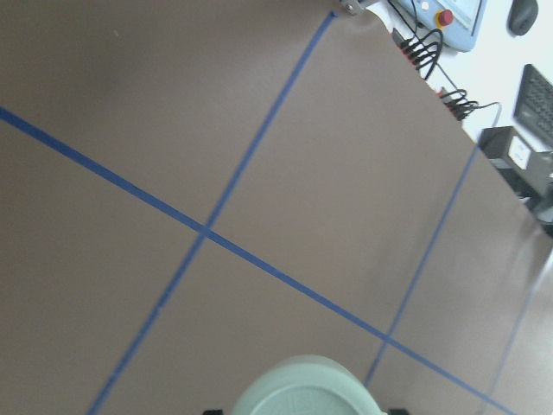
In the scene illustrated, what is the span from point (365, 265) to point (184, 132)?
350 mm

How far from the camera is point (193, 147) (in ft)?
1.540

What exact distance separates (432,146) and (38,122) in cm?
58.9

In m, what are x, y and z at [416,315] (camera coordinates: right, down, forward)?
(0.247, 0.188, 0.710)

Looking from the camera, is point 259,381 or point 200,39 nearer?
point 259,381

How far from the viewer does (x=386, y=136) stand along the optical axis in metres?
0.636

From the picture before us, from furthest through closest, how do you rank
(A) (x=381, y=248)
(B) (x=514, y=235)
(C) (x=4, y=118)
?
(B) (x=514, y=235)
(A) (x=381, y=248)
(C) (x=4, y=118)

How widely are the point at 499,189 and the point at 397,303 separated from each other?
34.9cm

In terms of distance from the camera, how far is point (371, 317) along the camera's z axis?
2.139 ft

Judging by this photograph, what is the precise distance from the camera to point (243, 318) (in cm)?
52.4

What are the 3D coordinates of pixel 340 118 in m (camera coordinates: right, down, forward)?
(0.094, -0.133, 0.584)

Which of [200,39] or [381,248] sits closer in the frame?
[200,39]

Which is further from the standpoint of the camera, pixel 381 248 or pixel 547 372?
pixel 547 372

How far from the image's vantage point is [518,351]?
92.8cm

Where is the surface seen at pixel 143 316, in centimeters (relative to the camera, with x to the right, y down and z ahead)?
(-15.1, 12.2, 45.4)

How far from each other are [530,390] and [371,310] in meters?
0.646

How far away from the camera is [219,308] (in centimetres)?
50.4

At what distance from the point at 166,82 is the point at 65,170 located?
14.3 centimetres

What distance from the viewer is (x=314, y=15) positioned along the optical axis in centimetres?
54.6

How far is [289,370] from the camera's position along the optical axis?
0.192 meters

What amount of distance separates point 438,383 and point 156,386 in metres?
0.554

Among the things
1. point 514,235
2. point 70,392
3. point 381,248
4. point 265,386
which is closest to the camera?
point 265,386

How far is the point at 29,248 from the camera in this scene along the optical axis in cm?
39.0
